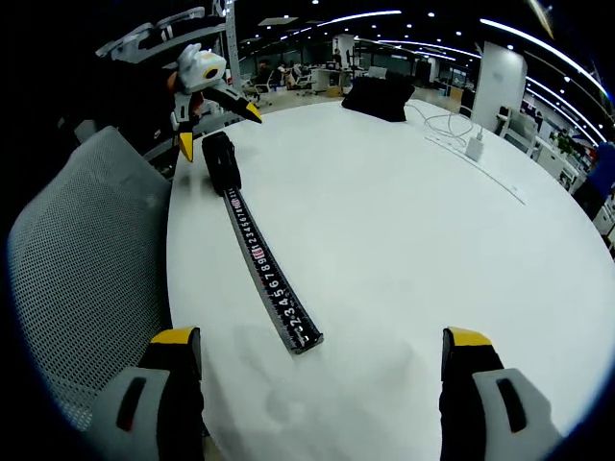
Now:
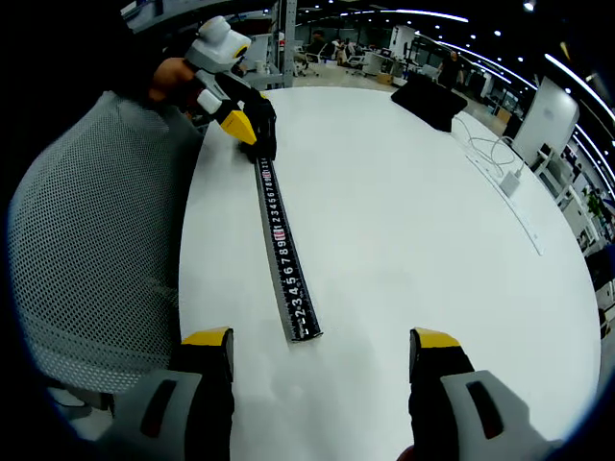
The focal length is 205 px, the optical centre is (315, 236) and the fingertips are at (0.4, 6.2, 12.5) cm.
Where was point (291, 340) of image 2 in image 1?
[292, 349]
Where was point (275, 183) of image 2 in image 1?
[245, 209]
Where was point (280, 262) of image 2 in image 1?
[264, 278]
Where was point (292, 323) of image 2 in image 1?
[289, 333]
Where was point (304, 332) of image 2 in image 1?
[304, 339]
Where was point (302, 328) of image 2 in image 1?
[301, 336]
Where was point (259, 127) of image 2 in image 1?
[219, 158]
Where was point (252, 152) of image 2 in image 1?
[218, 185]
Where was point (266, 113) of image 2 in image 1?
[223, 146]
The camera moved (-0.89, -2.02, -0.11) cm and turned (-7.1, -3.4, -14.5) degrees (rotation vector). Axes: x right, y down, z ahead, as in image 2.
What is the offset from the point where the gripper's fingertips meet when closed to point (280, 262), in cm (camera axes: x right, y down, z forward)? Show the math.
Same point in image 1: (264, 278)
Lens distortion: small
Without the rotation = (264, 278) rotated by (7.1, 3.4, 14.5) degrees = (272, 240)
Parallax in y = 240 − 262 = -22 px
Pixels from centre = 240 − 236 = 4 px
Depth = (focal length × move down − pixels from centre × move ahead) ÷ parallax = (205 × (-2.02) − 4 × (-0.11)) ÷ (-22) = (-414.1 − (-0.44)) ÷ (-22) = -413.66 ÷ (-22) = 18.8 cm
Right of the camera = (x − centre x) × depth ÷ focal length = (280 − 315) × 18.8 ÷ 205 = -3.2 cm
Down from the camera = (y − centre y) × depth ÷ focal length = (262 − 236) × 18.8 ÷ 205 = 2.4 cm
Offset = (right, down, depth) − fingertips = (-3.2, 2.4, 18.8) − (0.4, 6.2, 12.5) = (-3.6, -3.8, 6.3) cm
Between the fingers? no
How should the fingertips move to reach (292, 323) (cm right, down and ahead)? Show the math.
Same point in image 1: (289, 333)
Lens distortion: small
Without the rotation = (289, 333) rotated by (7.1, 3.4, 14.5) degrees = (283, 296)
Parallax in y = 296 − 323 = -27 px
Pixels from centre = 296 − 236 = 60 px
Depth = (focal length × move down − pixels from centre × move ahead) ÷ parallax = (205 × (-2.02) − 60 × (-0.11)) ÷ (-27) = (-414.1 − (-6.6)) ÷ (-27) = -407.5 ÷ (-27) = 15.1 cm
Right of the camera ≈ -1.8 cm
Down from the camera ≈ 6.9 cm
Offset = (right, down, depth) − fingertips = (-1.8, 6.9, 15.1) − (0.4, 6.2, 12.5) = (-2.2, 0.7, 2.6) cm
Between the fingers? no
